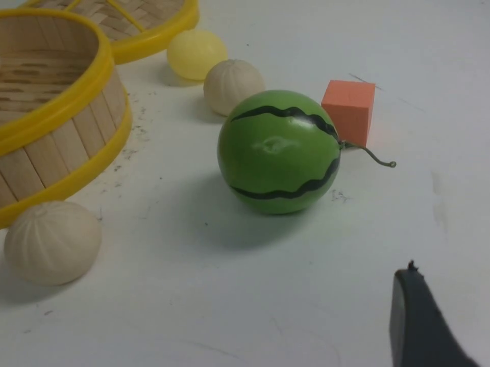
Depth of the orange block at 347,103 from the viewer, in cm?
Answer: From where the picture was taken, the orange block at 347,103 is about 31.7 cm away.
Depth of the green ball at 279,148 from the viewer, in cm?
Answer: From where the picture was taken, the green ball at 279,148 is about 24.7 cm away.
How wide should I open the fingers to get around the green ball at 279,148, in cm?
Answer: The real width of the green ball at 279,148 is roughly 7.0 cm.
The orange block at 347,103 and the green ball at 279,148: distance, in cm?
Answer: The orange block at 347,103 and the green ball at 279,148 sit about 9.2 cm from each other.
